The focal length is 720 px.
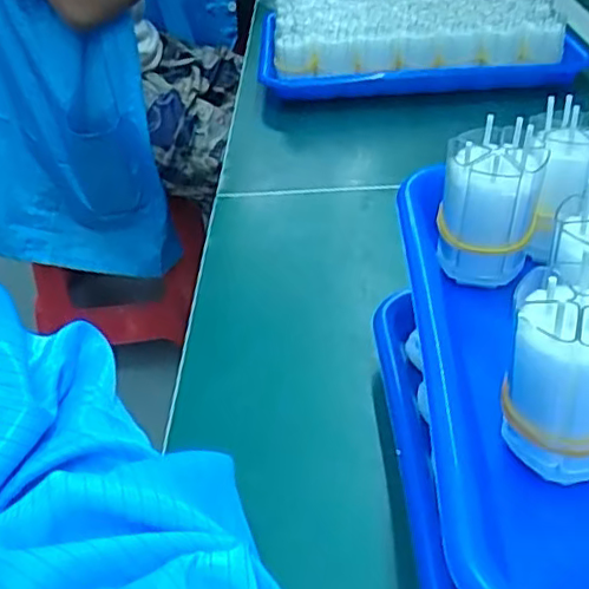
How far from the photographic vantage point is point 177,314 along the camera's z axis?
1.46 m

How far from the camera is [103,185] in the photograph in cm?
124.8

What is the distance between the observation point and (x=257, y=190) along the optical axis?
1.900 ft

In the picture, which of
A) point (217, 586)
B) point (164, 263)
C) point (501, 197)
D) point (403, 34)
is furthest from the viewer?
point (164, 263)

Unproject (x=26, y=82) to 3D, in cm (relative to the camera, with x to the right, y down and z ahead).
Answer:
(-43.2, -34.4, 116.0)

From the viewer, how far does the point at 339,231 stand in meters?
0.52

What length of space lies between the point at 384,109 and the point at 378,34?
2.83 inches

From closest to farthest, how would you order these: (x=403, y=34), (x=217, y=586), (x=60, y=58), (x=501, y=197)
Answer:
(x=217, y=586), (x=501, y=197), (x=403, y=34), (x=60, y=58)

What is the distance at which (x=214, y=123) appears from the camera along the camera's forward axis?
1.19m

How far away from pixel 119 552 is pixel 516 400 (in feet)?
0.43

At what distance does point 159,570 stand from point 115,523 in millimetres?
21

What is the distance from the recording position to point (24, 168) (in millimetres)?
1274

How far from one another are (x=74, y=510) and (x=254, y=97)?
0.56 metres

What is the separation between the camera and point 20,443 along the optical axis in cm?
25.7

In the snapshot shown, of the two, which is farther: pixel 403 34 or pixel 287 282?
pixel 403 34

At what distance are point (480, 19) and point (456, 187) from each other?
1.683ft

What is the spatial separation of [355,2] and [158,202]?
1.967 feet

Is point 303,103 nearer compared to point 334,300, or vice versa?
point 334,300

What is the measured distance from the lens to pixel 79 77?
3.730 feet

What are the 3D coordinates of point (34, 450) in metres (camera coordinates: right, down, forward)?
(-0.091, 0.055, 0.260)

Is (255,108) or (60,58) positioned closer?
(255,108)

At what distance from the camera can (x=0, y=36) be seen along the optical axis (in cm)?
112.9

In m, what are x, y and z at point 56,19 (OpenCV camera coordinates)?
(-0.368, -0.425, 1.101)
